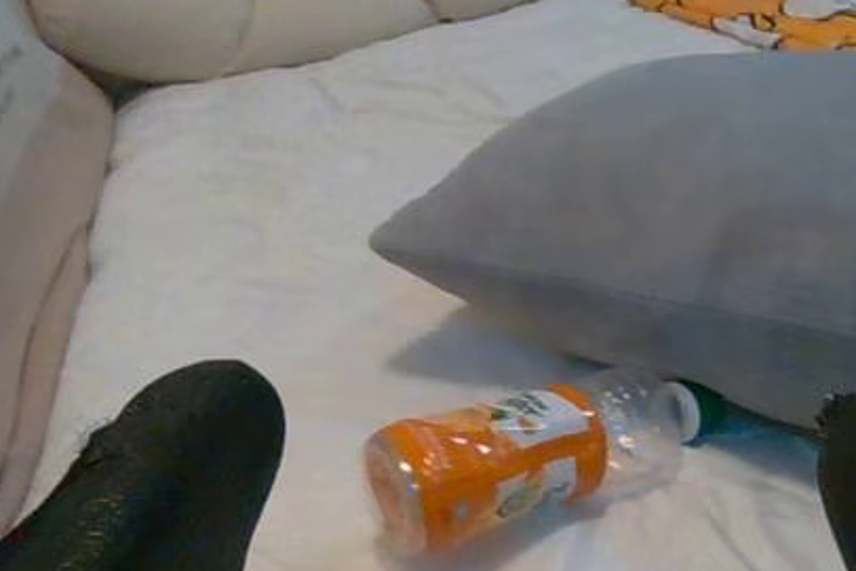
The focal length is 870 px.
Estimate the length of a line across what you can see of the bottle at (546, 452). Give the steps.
True size: about 4.8 cm
Opposite edges: (531, 390), (558, 499)
Size in the image = sqrt((558 - 531)^2 + (499 - 390)^2) = 112 px
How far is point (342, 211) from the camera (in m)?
0.712
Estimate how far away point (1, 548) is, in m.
0.065
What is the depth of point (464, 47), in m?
1.050
